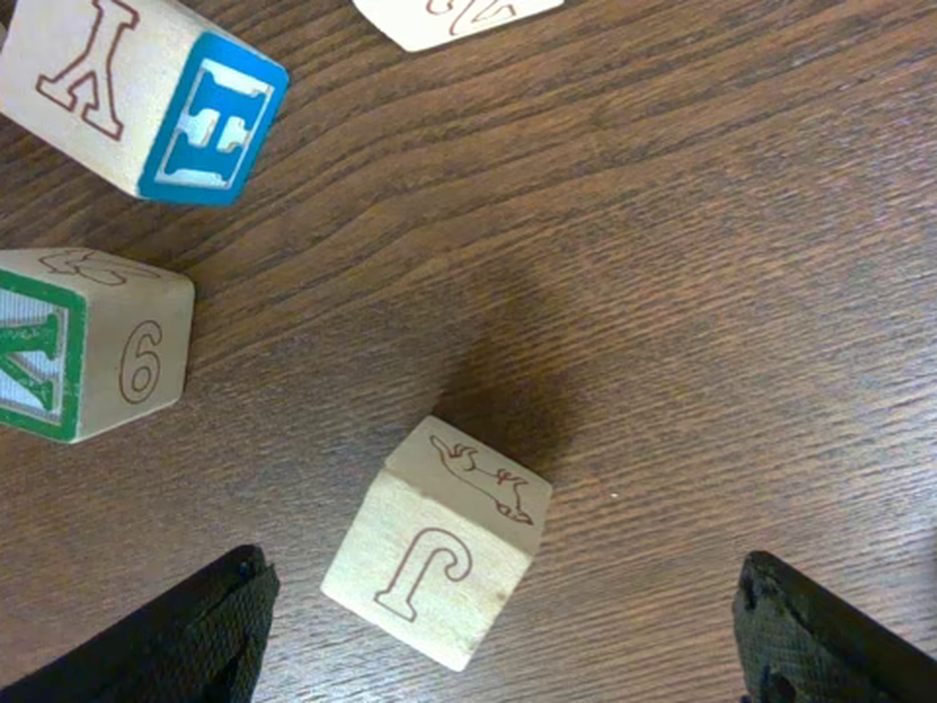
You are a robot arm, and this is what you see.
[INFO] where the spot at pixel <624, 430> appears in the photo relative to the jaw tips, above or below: above
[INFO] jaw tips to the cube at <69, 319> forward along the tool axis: 0.034 metres
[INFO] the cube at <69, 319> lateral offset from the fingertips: left: 0.078 metres
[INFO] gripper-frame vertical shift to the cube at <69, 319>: up: 0.029 metres
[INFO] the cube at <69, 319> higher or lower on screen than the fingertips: higher
